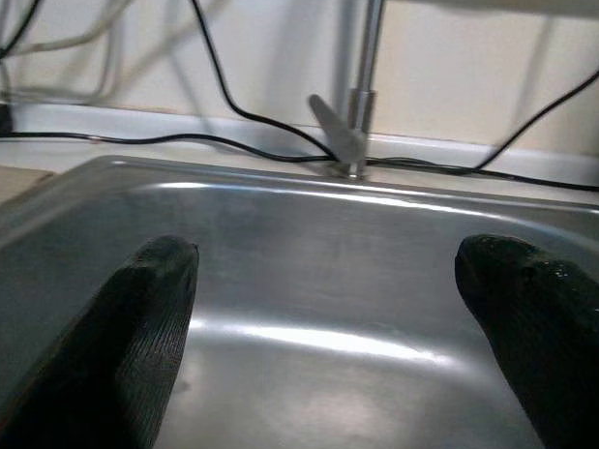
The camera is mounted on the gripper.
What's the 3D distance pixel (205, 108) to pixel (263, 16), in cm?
12.1cm or so.
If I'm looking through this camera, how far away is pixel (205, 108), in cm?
45.2cm from the camera.
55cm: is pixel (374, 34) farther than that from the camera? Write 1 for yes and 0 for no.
0
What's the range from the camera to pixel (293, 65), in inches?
Looks like 16.6in.
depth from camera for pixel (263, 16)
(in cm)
About 40.3cm.
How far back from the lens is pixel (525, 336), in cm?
Estimated at 7.4cm.
